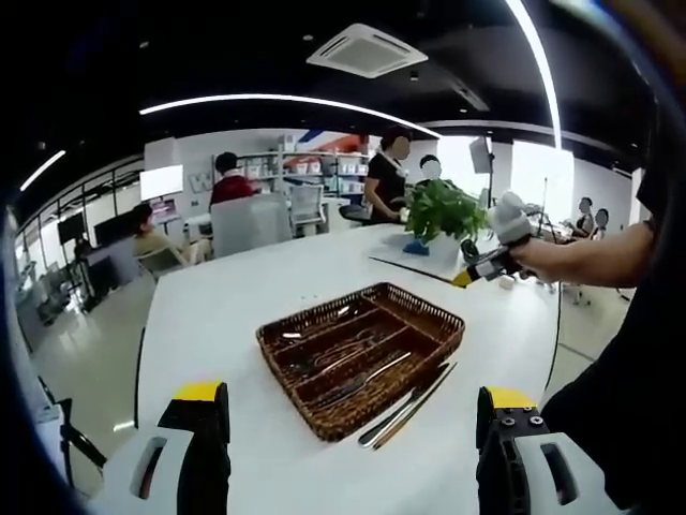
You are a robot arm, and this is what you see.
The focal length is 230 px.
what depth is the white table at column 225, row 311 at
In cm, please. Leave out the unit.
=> 53.3
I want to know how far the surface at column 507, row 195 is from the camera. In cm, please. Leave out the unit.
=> 28.4
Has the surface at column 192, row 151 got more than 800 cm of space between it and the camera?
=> No
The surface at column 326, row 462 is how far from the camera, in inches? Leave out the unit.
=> 8.5
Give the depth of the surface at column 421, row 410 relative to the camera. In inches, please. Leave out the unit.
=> 11.6
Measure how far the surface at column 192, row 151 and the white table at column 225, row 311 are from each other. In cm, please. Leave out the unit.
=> 567.6
